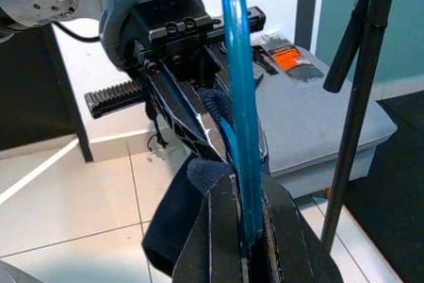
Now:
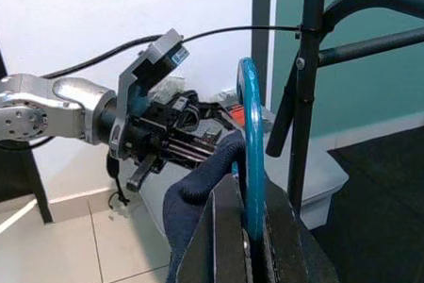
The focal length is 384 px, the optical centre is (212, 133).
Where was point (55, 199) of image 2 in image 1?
[95, 139]
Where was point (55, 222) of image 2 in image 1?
[95, 161]
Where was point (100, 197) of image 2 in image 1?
[139, 139]
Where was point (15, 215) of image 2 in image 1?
[59, 153]
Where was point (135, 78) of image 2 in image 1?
moved
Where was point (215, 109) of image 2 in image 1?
[257, 53]
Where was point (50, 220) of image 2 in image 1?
[91, 159]
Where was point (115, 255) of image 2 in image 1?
[153, 195]
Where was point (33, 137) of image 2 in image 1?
moved
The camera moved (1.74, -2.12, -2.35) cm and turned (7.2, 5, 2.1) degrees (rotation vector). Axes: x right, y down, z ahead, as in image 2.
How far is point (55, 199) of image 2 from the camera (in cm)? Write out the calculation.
Same point in image 1: (95, 139)
Lens distortion: small
Without the rotation = (95, 139) rotated by (-7.2, -5, -2.1) degrees = (57, 194)
Shift in y = 194 - 199 = -5 px, too small to triangulate
Depth ≈ 124.4 cm
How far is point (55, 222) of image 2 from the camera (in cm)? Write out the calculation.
Same point in image 1: (95, 161)
Lens distortion: small
Without the rotation = (95, 161) rotated by (-7.2, -5, -2.1) degrees = (57, 217)
Shift in y = 217 - 222 = -5 px, too small to triangulate
Depth ≈ 127.8 cm
